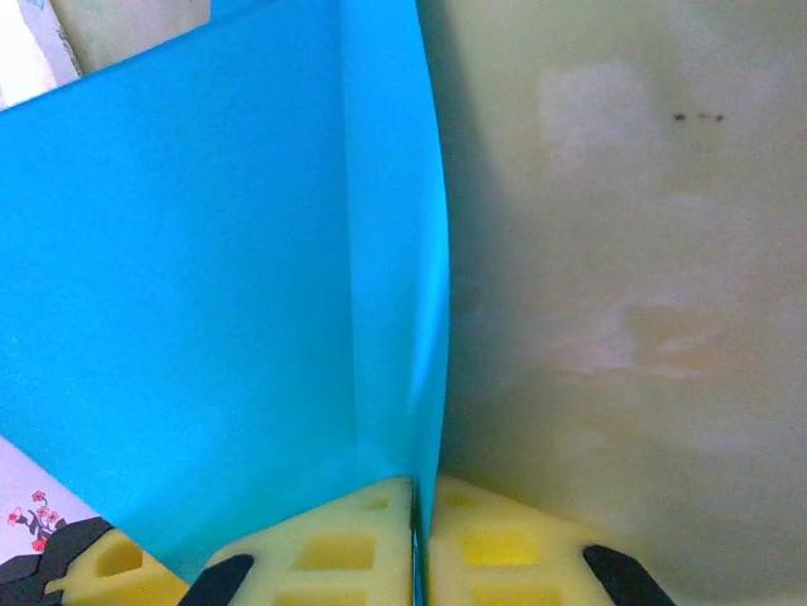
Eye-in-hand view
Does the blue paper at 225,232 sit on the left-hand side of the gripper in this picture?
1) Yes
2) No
1
